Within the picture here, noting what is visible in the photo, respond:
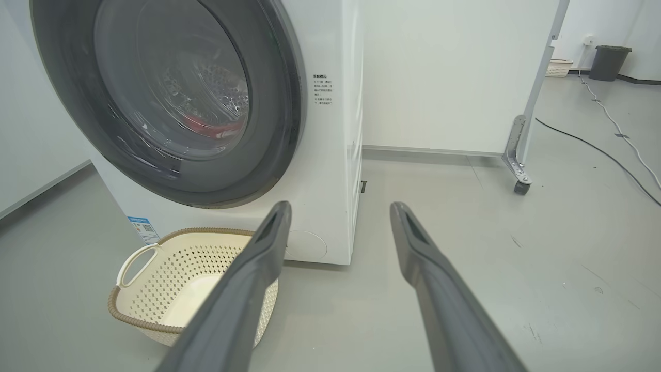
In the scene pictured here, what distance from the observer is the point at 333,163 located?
443mm

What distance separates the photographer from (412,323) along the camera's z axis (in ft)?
1.676

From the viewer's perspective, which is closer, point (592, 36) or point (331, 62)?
point (331, 62)

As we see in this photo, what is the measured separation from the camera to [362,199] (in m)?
0.856

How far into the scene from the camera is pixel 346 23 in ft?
1.118

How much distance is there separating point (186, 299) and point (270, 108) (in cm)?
48.2

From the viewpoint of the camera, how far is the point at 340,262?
23.34 inches

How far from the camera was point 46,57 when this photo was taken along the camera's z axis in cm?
37.8

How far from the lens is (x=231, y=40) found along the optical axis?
0.340 meters

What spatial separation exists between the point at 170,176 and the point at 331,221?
318 mm

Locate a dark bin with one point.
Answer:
(612, 62)

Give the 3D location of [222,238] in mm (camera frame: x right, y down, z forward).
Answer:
(-235, 126, 567)

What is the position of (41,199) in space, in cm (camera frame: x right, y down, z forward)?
(-110.9, 6.6, 93.4)

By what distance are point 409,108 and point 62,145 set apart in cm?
134.4

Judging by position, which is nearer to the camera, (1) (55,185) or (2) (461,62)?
(2) (461,62)

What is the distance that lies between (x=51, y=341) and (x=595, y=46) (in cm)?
366.9

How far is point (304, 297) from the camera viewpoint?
563 mm

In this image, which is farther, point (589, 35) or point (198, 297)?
point (589, 35)
